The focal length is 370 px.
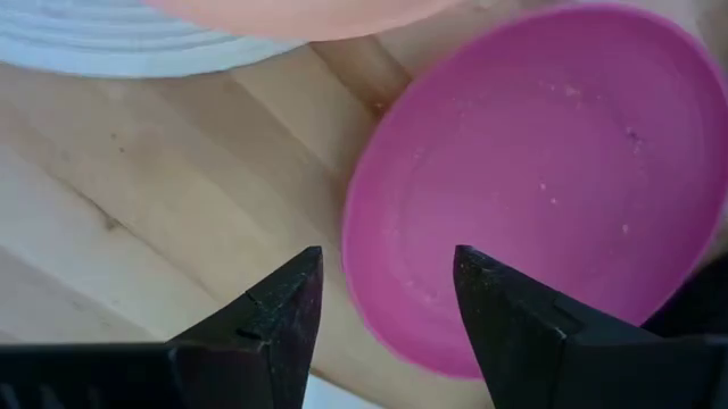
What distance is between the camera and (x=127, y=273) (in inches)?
7.96

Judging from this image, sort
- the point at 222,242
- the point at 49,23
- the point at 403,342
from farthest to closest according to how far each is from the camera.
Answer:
the point at 403,342 > the point at 222,242 > the point at 49,23

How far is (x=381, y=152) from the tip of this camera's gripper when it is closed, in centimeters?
8.4

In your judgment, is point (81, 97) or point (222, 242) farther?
point (222, 242)

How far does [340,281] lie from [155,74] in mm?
141

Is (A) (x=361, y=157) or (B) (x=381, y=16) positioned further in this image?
(A) (x=361, y=157)

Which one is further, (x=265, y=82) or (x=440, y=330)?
(x=440, y=330)

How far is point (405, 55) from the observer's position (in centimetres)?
17.3

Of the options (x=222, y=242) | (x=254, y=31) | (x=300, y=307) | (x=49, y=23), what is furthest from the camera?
(x=222, y=242)

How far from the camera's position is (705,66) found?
0.17 metres

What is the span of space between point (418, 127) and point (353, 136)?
0.03 metres

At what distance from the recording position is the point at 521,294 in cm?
7.7

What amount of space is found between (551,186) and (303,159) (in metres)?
0.14

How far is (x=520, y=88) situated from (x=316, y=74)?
0.10 meters

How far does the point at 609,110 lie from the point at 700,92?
0.134 ft

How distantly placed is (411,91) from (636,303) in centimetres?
20.3

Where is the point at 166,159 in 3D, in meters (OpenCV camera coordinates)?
(-0.096, -0.021, 0.181)

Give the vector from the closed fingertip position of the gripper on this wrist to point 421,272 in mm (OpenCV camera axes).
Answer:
(25, 23, 112)

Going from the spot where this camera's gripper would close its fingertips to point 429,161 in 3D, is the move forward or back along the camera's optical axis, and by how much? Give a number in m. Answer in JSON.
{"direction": "forward", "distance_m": 0.084}

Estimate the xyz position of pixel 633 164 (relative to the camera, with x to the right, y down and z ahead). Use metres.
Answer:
(0.153, -0.022, 0.208)

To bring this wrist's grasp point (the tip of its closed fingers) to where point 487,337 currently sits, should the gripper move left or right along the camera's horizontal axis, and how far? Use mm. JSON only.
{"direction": "right", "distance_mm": 19}

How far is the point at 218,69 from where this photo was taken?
166 millimetres

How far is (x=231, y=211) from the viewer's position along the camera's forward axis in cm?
19.5

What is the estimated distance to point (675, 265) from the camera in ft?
0.74

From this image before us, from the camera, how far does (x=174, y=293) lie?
8.29 inches

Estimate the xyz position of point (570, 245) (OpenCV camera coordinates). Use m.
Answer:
(0.128, 0.026, 0.226)

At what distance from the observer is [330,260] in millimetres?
213
